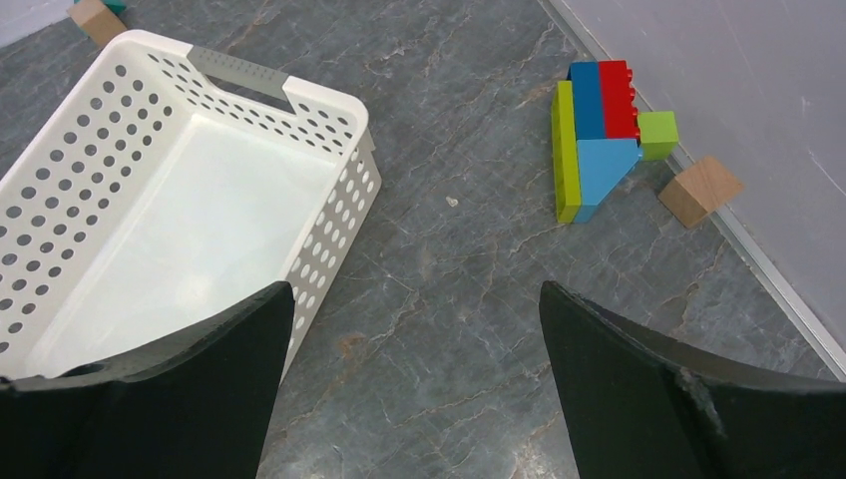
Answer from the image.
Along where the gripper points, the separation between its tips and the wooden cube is 0.113 m.
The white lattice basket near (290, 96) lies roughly 0.180 m from the fingertips.
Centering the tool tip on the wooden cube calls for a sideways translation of 0.178 m right.
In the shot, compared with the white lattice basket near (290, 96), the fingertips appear lower.
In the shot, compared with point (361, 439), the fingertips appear higher.
